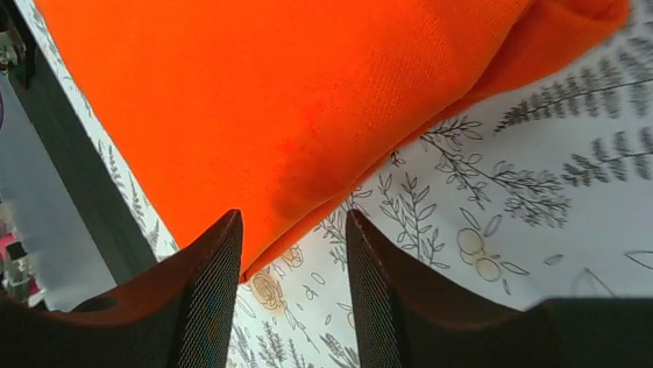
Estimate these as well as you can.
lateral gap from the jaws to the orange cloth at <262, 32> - left 0.4 inches
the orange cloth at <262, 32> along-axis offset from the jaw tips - 2.2 inches
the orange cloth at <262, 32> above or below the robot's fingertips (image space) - above
